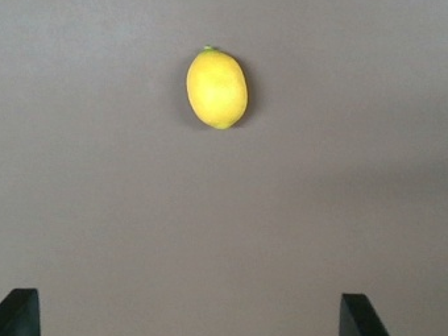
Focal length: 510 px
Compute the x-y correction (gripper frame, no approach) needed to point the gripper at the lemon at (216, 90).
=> 0.1 inches right, then 2.6 inches up
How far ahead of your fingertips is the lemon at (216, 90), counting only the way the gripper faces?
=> 15.3 inches
